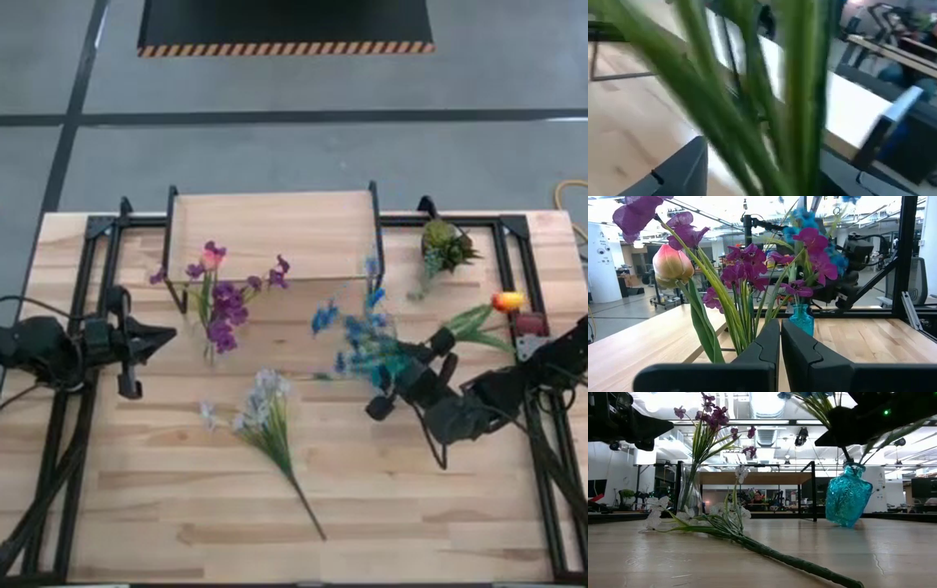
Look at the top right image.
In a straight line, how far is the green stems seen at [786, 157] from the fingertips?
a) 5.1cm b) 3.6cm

b)

